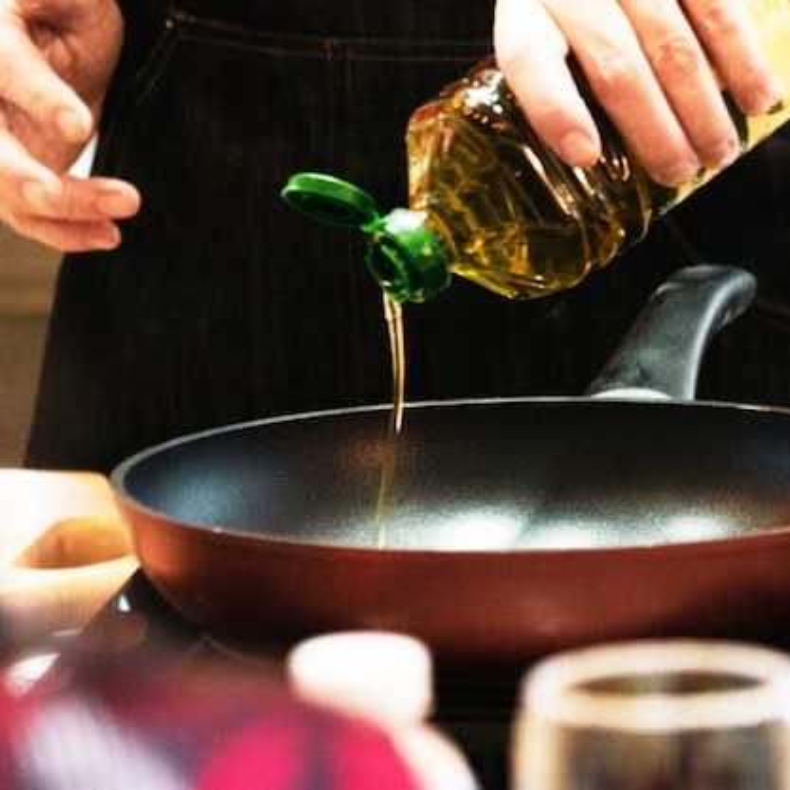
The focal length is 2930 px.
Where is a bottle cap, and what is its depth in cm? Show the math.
Pixel: (391, 235)
Opposite edges: (296, 175), (446, 285)
Apparent size = √((446 - 296)² + (285 - 175)²) = 186 px
Real size ≈ 6.3 cm
Depth = focal length × real size / apparent size = 2930 × 6.3 / 186 = 99.2 cm
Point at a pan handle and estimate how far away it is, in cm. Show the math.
Pixel: (675, 334)
Opposite edges: (612, 396), (737, 269)
Apparent size = √((737 - 612)² + (396 - 269)²) = 178 px
Real size ≈ 7.1 cm
Depth = focal length × real size / apparent size = 2930 × 7.1 / 178 = 116.9 cm
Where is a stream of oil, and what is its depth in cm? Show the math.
Pixel: (395, 419)
Opposite edges: (381, 546), (396, 302)
Apparent size = √((396 - 381)² + (546 - 302)²) = 244 px
Real size ≈ 8.8 cm
Depth = focal length × real size / apparent size = 2930 × 8.8 / 244 = 105.7 cm
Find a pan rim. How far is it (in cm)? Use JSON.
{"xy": [736, 540], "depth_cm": 89.3}
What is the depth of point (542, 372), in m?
1.420
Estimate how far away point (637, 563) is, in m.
0.885
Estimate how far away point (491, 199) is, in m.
1.087
